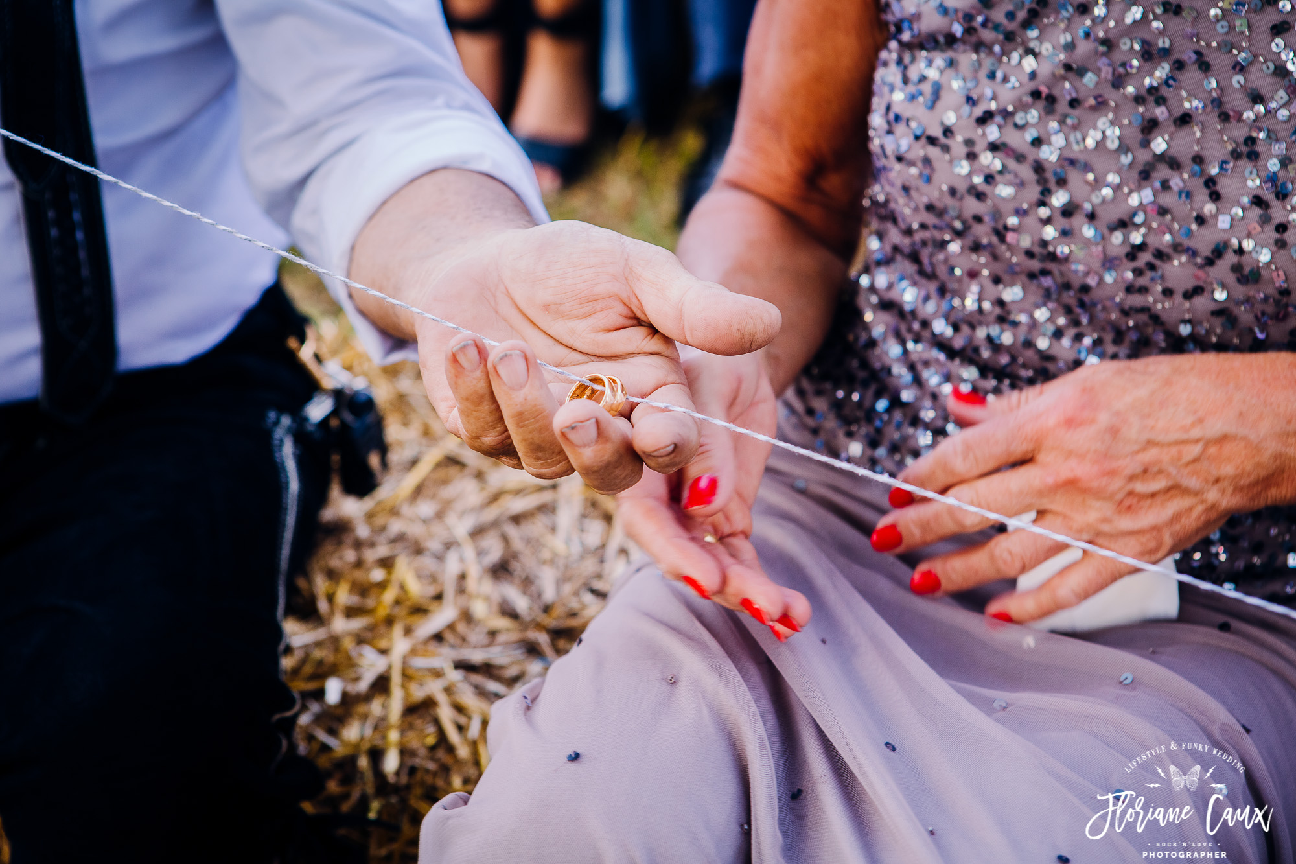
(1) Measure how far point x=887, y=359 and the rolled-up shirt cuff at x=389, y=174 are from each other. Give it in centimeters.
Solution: 22.4 centimeters
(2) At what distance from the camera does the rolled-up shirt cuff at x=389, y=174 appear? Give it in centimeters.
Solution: 40.5 centimeters
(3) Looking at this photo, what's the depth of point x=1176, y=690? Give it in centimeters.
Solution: 33.8 centimeters
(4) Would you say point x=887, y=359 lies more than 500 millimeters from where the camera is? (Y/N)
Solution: N
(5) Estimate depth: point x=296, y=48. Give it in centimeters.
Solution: 41.6 centimeters
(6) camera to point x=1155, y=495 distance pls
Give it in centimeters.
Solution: 34.5 centimeters
